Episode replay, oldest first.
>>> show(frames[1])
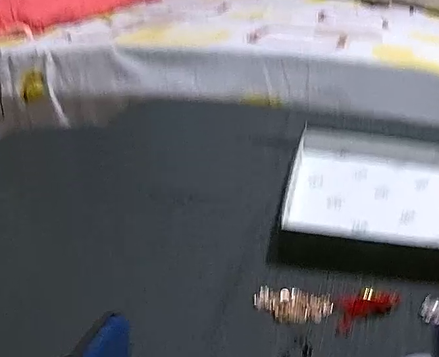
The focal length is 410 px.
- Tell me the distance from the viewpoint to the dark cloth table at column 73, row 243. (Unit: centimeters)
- 35.7 cm
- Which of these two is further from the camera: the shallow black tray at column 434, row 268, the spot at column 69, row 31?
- the spot at column 69, row 31
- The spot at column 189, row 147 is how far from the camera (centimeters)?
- 51.5 cm
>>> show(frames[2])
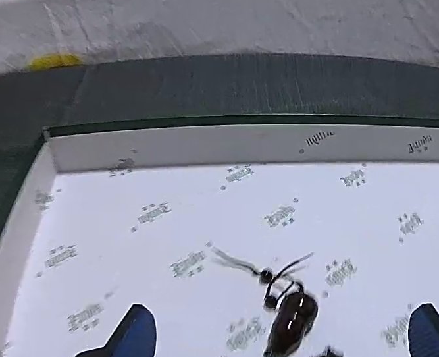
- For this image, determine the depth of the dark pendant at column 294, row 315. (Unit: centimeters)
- 16.5 cm
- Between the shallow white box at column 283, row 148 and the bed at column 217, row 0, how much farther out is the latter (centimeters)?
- 17.2 cm
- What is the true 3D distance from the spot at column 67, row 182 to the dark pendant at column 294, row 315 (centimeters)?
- 16.8 cm
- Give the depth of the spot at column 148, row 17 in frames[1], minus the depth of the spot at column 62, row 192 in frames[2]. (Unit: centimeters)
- 93.6 cm
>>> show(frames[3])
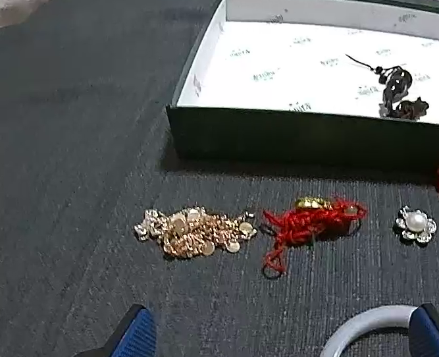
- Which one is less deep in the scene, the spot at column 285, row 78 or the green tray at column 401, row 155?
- the green tray at column 401, row 155
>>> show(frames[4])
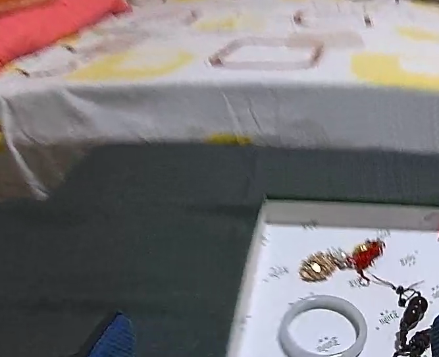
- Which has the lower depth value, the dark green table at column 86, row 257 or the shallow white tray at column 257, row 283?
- the shallow white tray
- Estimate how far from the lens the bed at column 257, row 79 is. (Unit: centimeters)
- 64.0 cm
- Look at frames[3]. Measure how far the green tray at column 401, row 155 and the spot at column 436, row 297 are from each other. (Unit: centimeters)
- 8.2 cm
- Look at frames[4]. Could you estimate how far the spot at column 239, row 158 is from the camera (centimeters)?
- 59.0 cm
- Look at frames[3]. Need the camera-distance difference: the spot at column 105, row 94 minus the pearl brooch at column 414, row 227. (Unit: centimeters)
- 11.1 cm
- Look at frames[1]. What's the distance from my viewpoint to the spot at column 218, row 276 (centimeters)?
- 31.5 cm
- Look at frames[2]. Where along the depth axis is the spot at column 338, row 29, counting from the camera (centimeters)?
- 42.8 cm
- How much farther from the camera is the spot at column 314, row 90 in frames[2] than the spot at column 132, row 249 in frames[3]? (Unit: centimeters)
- 17.7 cm
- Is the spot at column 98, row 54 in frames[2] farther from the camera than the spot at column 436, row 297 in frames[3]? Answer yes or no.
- yes
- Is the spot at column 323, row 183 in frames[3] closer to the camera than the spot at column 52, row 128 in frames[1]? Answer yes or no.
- yes
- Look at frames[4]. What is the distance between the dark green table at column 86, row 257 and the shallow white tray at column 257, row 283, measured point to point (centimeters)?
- 18.4 cm
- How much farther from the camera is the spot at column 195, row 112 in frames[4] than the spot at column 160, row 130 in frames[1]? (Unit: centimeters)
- 9.8 cm
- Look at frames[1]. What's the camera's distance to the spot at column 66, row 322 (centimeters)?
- 27.6 cm
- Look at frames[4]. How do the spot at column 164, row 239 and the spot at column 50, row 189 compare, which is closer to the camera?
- the spot at column 164, row 239
